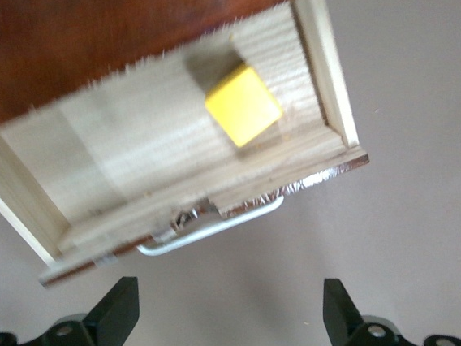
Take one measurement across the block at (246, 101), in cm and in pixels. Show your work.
Actual size ≈ 4.9 cm
Edges: (219, 124), (265, 87)
Size in pixels = √((265 − 219)² + (124 − 87)²) = 59 px
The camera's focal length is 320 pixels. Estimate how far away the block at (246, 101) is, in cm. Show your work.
Distance from the camera = focal length × actual size ÷ size in pixels = 320 × 4.9 ÷ 59 = 26.6 cm
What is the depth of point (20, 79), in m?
0.202
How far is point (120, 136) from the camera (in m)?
0.310
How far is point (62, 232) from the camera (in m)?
0.329
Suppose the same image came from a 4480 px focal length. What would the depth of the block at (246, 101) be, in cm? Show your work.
Distance from the camera = focal length × actual size ÷ size in pixels = 4480 × 4.9 ÷ 59 = 372.1 cm
